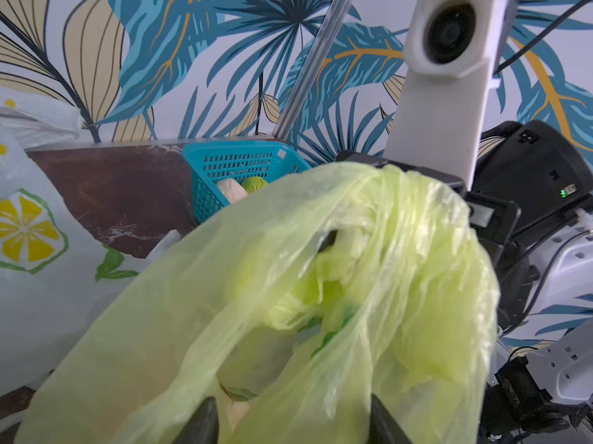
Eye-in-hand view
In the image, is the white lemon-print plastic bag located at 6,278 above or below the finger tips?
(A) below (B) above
(B)

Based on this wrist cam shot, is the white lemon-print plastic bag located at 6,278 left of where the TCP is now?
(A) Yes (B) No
(A)

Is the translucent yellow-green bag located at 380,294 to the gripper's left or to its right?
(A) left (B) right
(B)

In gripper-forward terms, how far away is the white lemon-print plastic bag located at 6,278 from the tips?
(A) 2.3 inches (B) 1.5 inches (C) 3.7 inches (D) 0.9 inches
(C)

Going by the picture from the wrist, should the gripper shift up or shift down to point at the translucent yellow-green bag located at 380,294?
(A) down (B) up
(B)

